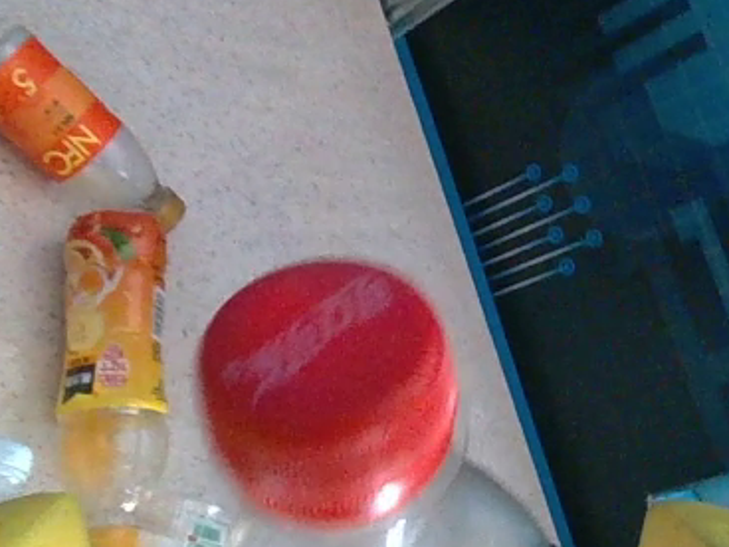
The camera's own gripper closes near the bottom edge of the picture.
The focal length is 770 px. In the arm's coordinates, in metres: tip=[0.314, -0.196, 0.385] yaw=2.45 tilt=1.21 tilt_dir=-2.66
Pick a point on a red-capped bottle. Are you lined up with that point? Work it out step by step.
Red-capped bottle: pixel (327, 385)
Going straight down, the gripper lands: left of the image
Gap right in the image ≈ -0.016 m, after correcting for the viewing angle (in raw pixels, the point is right of the landing spot)
Gap up in the image ≈ 0.011 m
Image right, in the arm's axes = (cos(yaw), sin(yaw)) = (cos(2.45), sin(2.45)) = (-0.770, 0.638)
Image up, in the arm's axes = (-sin(yaw), cos(yaw)) = (-0.638, -0.770)
Move = gap right × image right + gap up × image up = -0.016 × (-0.770, 0.638) + 0.011 × (-0.638, -0.770) = (0.005, -0.019) m
New position = tip + move = (0.314, -0.196) + (0.005, -0.019) = (0.319, -0.215) m
Length of the move = √(0.005² + (-0.019)²) = 0.01965 m
Lined up (within 0.02 m)? 0.01965 < 0.02, so yes
